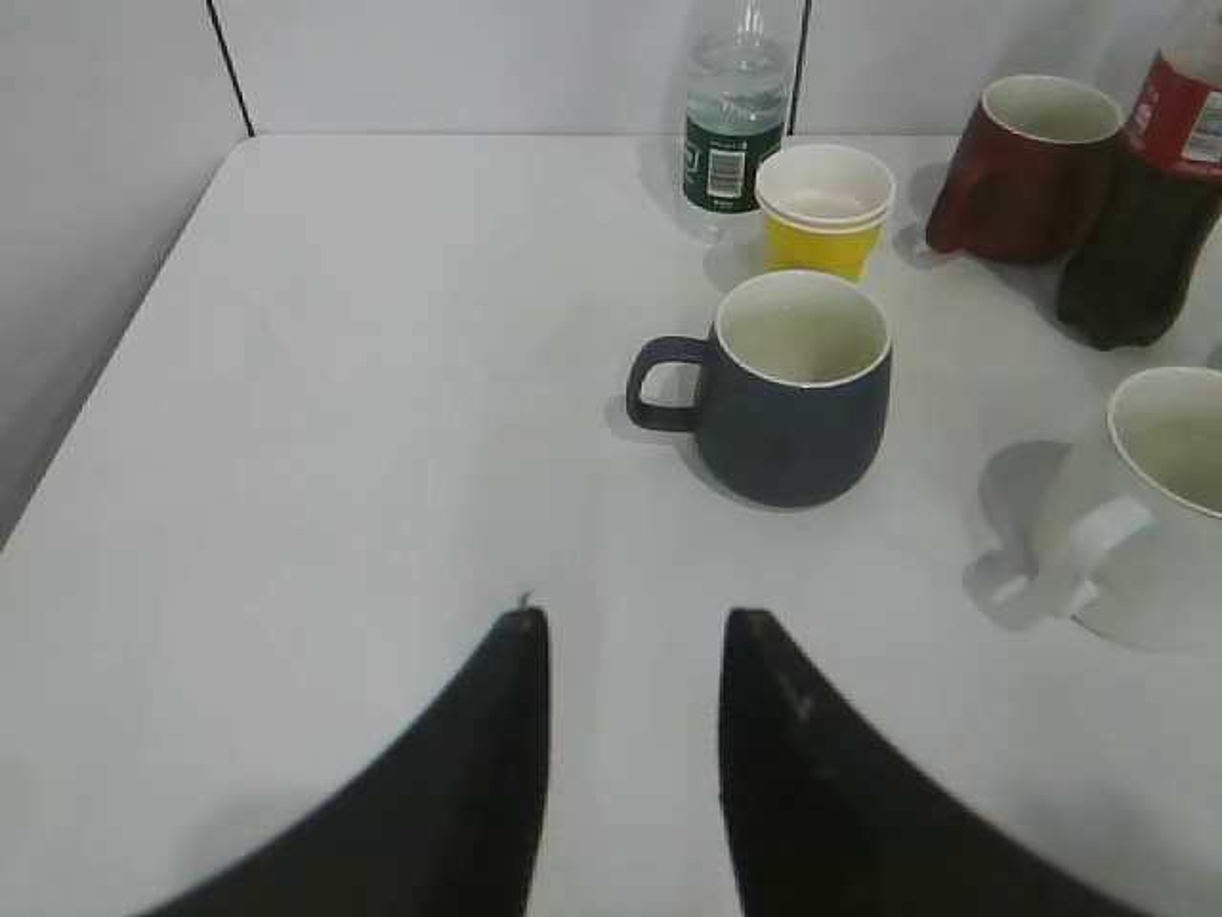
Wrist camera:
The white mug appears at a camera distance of 13.4 inches.
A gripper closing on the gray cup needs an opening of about 3.7 inches.
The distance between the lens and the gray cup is 15.4 inches.
